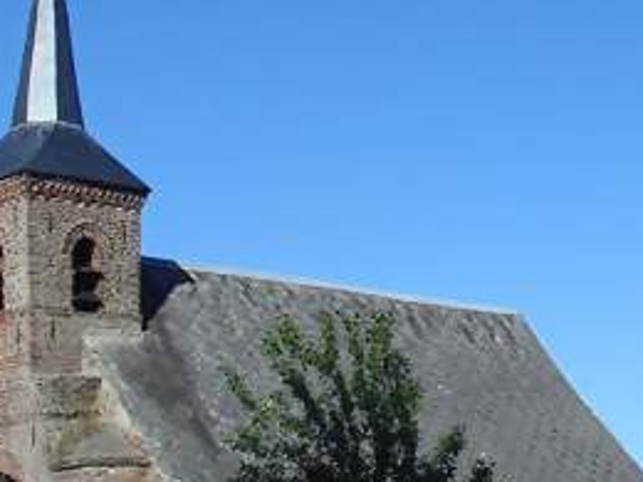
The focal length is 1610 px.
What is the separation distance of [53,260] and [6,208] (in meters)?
1.51

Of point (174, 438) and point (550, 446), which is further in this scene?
point (550, 446)

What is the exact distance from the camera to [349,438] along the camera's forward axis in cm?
1905

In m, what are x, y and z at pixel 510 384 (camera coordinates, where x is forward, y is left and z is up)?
(38.34, -4.50, -3.41)

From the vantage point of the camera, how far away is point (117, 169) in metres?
33.6

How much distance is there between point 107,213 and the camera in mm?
33162

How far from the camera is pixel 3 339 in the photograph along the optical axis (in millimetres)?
32208

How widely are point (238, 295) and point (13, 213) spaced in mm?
5753

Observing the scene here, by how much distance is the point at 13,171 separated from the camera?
32.1 metres

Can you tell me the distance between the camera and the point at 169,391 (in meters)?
31.6

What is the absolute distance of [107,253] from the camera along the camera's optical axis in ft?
108

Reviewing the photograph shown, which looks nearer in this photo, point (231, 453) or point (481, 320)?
point (231, 453)

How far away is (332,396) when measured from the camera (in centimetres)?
1978

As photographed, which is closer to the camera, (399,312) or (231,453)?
(231,453)

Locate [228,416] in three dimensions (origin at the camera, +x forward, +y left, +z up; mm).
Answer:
(31671, 1827, -3456)

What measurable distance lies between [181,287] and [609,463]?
10.8m

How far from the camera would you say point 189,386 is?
32011 mm

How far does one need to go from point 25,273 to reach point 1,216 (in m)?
1.60

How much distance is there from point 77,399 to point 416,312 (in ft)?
34.8

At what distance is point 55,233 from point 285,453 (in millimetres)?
14034

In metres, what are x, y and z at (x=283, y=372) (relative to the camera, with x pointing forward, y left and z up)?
(19.59, 0.47, -1.60)
